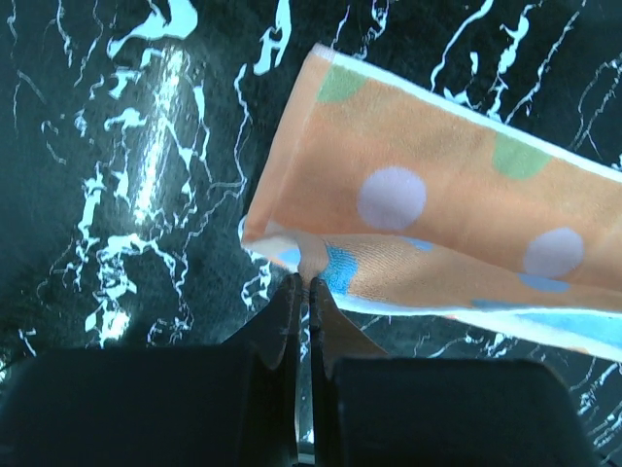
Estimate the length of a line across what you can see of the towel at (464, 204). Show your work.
Actual span ≈ 12.5 cm
Opposite edges: (421, 314), (498, 121)
Span in pixels = √((498 − 421)² + (314 − 121)²) = 208 px
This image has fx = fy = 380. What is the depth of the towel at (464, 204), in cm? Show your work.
Distance from the camera = focal length × actual span ÷ span in pixels = 380 × 12.5 ÷ 208 = 22.8 cm
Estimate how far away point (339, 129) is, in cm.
21.8
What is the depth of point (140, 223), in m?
0.231
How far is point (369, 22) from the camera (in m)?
0.197
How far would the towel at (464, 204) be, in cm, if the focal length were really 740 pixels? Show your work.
Distance from the camera = focal length × actual span ÷ span in pixels = 740 × 12.5 ÷ 208 = 44.5 cm
